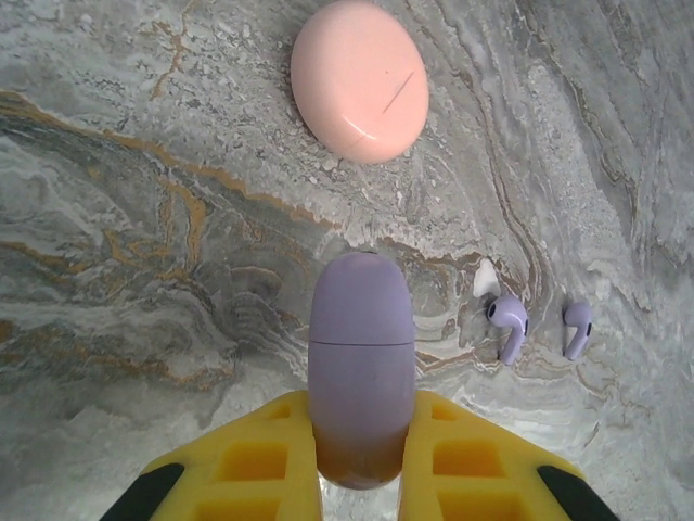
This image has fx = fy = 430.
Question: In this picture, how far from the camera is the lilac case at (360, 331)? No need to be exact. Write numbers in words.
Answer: seven centimetres

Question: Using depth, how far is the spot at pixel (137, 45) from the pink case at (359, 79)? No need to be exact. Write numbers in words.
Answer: six centimetres

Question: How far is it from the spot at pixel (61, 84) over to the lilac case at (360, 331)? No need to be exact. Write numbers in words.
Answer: nine centimetres

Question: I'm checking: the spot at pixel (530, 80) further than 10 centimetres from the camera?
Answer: yes

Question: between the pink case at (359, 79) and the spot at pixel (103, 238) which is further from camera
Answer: the pink case at (359, 79)

